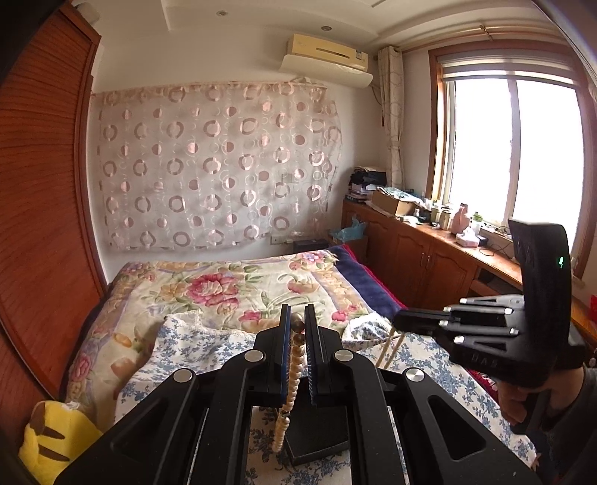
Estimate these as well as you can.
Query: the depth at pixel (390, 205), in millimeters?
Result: Approximately 1725 millimeters.
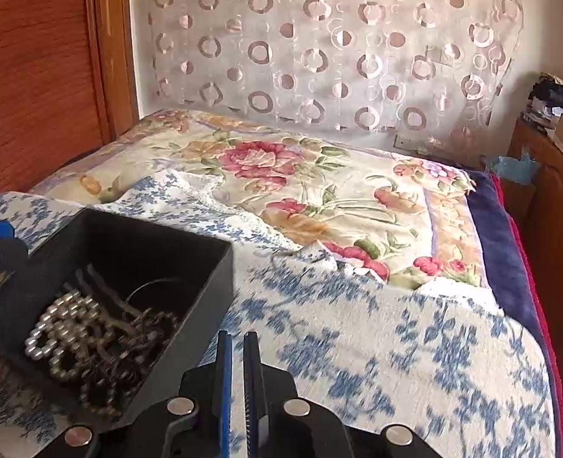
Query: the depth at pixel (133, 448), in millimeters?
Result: Approximately 54 millimeters.
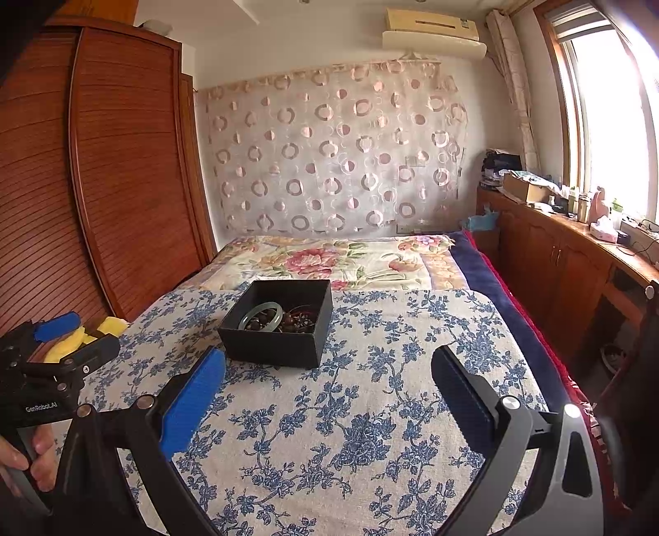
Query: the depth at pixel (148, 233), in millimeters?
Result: Approximately 949 millimeters.
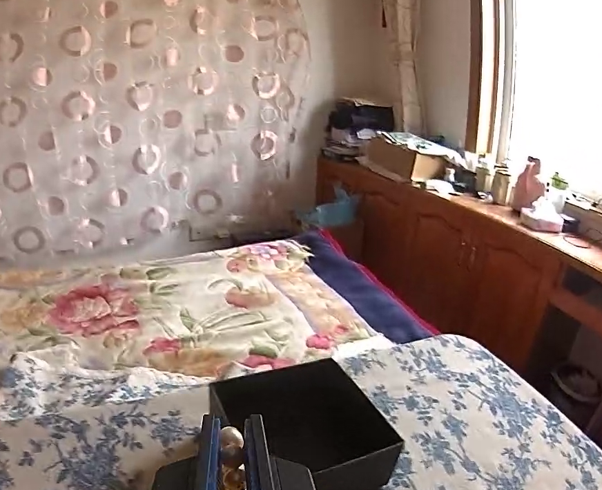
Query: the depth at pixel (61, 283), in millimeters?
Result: Approximately 1217 millimeters.
